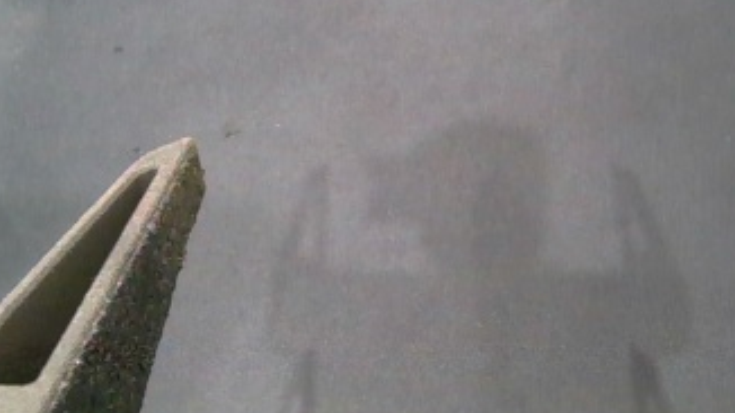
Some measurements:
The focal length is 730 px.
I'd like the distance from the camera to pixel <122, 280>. 0.094 metres
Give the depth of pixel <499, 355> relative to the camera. 0.225 metres
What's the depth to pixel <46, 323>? 0.091 metres
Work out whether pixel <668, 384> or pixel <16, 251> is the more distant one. pixel <16, 251>
